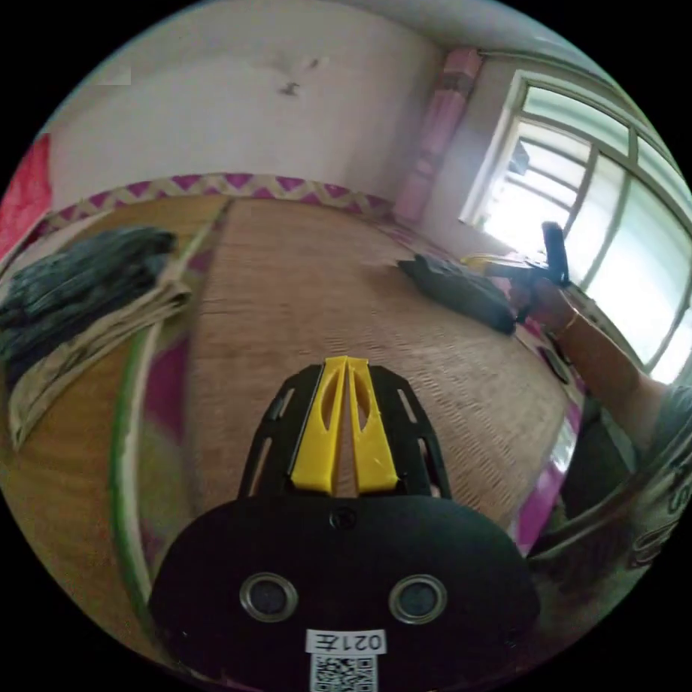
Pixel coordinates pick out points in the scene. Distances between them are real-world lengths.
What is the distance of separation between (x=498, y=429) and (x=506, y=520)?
172 millimetres

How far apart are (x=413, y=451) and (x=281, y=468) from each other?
0.151ft

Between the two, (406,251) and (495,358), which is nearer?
(495,358)

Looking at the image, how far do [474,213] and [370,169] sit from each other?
3.276 feet

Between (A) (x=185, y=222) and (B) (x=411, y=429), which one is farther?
(A) (x=185, y=222)

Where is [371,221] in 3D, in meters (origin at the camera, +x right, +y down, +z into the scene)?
(0.204, -1.001, 1.552)

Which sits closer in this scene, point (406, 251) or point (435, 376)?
point (435, 376)

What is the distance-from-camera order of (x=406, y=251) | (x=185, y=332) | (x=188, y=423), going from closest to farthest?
(x=188, y=423), (x=185, y=332), (x=406, y=251)

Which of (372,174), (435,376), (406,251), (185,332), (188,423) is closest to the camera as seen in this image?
(188,423)

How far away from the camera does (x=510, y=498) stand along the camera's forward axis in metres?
0.217

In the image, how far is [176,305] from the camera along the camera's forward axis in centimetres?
29.9

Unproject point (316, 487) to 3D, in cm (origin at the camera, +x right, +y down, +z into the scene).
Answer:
(-1.0, 4.5, 5.8)

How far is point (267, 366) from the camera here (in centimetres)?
29.0

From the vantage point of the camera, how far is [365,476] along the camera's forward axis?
6.1 centimetres

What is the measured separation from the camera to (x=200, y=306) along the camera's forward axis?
33.1 cm

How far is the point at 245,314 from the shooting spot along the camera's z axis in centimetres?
35.4

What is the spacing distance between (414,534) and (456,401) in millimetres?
356

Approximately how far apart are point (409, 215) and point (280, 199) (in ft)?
3.703

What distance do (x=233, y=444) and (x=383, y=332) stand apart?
33.2 centimetres

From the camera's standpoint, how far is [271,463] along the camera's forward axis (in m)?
0.064

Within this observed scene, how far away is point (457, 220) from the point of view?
1.406 meters

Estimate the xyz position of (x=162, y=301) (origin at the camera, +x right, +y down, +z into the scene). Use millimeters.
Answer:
(-305, -77, 273)

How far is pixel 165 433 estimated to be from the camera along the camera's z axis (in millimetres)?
190
